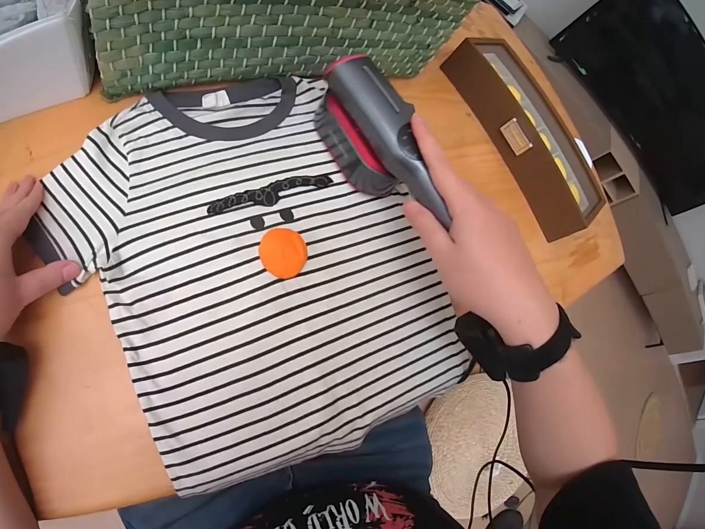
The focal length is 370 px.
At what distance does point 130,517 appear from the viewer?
12.80 inches

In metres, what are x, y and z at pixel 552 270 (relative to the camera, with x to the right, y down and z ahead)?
(0.291, 0.006, 0.473)

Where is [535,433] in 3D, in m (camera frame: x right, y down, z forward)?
(0.172, 0.151, 0.280)

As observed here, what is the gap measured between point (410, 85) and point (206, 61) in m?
0.28

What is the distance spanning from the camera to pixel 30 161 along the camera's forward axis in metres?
0.24

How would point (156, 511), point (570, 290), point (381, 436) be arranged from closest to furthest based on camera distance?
point (156, 511) → point (381, 436) → point (570, 290)

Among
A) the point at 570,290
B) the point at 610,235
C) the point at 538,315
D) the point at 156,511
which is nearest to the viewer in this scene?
the point at 538,315

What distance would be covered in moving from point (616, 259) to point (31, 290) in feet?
2.85

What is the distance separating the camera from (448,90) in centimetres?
48.1

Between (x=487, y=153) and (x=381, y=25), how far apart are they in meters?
0.24

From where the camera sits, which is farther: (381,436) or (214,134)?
(381,436)

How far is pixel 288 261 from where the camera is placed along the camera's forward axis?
1.005 feet

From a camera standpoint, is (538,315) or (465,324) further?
(465,324)

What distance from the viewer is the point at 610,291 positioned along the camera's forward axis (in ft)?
4.56

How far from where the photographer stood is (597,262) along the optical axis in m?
0.55

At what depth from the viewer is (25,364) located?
18.7 cm

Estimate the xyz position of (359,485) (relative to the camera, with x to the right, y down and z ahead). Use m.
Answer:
(0.012, 0.233, 0.337)

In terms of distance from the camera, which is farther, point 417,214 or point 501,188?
point 501,188

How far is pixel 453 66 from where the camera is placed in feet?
1.54

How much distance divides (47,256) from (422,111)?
1.526ft

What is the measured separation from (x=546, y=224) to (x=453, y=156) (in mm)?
169

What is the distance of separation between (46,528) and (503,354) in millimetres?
1161

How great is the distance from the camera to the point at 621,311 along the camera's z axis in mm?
1485
